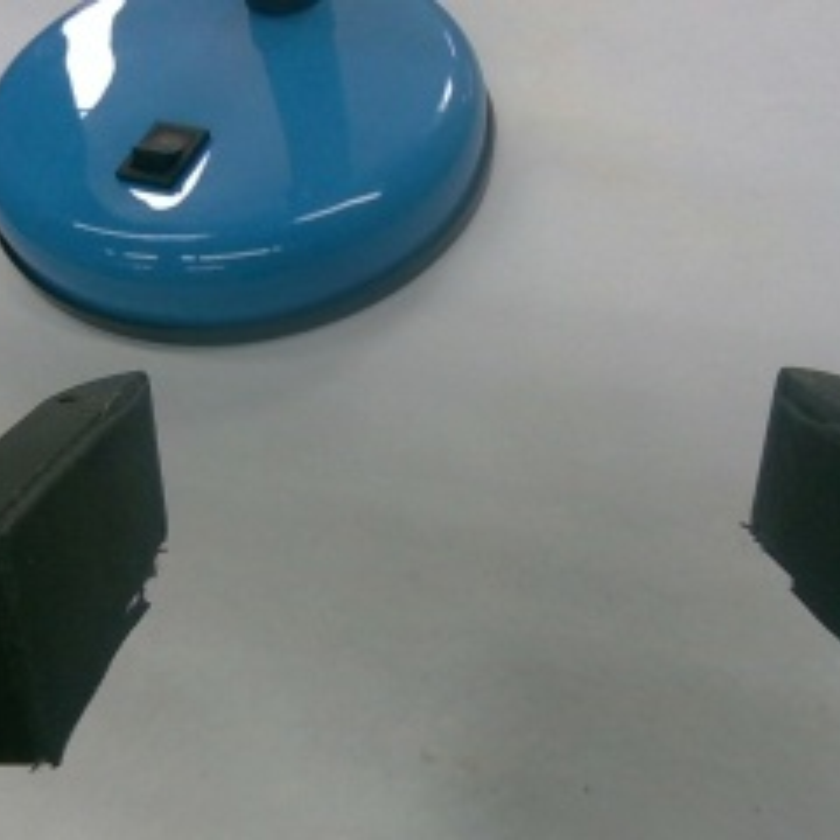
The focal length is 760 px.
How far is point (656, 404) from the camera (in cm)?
17.0
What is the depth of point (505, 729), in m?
0.136
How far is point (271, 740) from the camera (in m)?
0.137
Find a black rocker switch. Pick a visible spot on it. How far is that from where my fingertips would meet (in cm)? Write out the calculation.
Where the fingertips would meet: pixel (464, 463), depth: about 11.2 cm
Black rocker switch: pixel (162, 152), depth: about 18.2 cm
Ahead = object depth - fingertip depth = 18.2 - 11.2 = 7.0 cm
Right of the fingertips: about -6.7 cm
Down from the fingertips: about -7.1 cm
Total distance = sqrt(ahead^2 + right^2 + down^2) = sqrt(7.0^2 + (-6.7)^2 + (-7.1)^2) = 12.0 cm
